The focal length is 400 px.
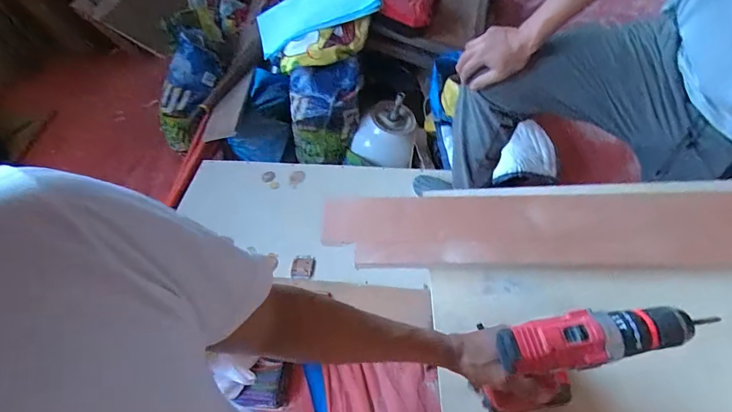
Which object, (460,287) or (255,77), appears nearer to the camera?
(460,287)

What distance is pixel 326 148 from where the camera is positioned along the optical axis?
66.35 inches

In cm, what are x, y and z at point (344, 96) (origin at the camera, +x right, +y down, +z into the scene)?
(-8.4, -42.0, 153.6)

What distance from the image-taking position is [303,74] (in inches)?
59.35

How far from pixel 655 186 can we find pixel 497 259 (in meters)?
0.351

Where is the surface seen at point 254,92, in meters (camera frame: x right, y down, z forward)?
(-0.470, -0.480, 1.697)

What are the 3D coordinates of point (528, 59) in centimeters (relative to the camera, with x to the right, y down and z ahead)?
(30.8, -27.8, 76.0)

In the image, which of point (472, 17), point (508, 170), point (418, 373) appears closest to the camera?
point (418, 373)

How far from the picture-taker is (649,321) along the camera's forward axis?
413mm

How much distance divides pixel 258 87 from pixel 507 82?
3.849 ft

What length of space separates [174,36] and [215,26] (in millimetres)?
206

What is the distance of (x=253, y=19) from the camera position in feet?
5.252

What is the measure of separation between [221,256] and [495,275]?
51.7 cm

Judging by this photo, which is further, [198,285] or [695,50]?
[695,50]

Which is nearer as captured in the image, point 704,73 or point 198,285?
point 198,285

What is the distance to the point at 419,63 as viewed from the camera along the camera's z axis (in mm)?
1686

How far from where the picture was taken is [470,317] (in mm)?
660

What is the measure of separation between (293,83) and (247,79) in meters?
0.259

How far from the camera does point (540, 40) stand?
2.427 ft

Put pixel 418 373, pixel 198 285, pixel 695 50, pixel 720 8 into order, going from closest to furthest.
1. pixel 198 285
2. pixel 720 8
3. pixel 695 50
4. pixel 418 373

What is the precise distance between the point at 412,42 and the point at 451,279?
1.217m

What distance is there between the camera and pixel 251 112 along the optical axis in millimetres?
1682

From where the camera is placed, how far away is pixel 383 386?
4.021ft
